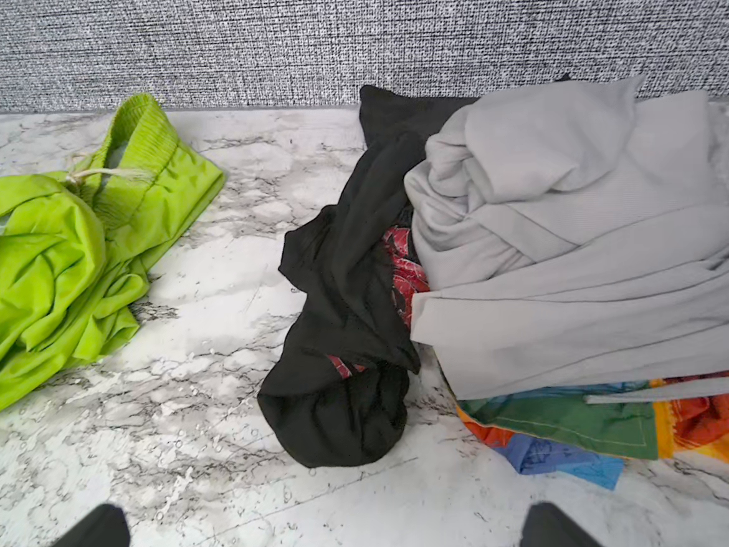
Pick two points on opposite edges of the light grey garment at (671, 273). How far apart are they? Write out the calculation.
Real size ≈ 9.2 cm
Edge pixels: (663, 214), (687, 375)
Size in pixels = √((687 − 663)² + (375 − 214)²) = 163 px
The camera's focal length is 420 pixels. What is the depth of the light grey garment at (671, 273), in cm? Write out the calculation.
Depth = focal length × real size ÷ size in pixels = 420 × 9.2 ÷ 163 = 23.7 cm
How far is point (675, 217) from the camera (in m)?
0.236
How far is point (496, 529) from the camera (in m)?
0.263
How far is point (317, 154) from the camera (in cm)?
50.1
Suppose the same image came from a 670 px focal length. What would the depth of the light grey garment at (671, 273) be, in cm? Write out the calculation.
Depth = focal length × real size ÷ size in pixels = 670 × 9.2 ÷ 163 = 37.8 cm
